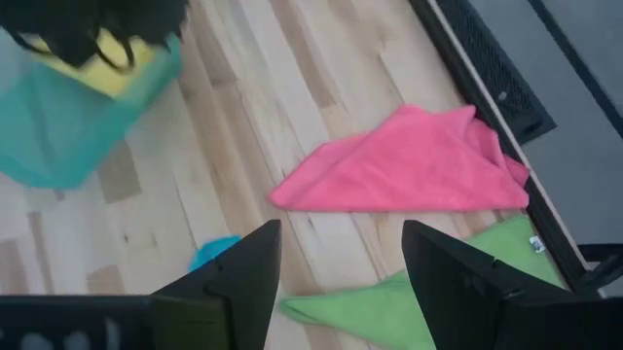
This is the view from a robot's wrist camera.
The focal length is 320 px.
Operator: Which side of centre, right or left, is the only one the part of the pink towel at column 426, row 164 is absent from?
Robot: left
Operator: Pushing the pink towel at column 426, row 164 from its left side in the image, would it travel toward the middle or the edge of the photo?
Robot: the edge
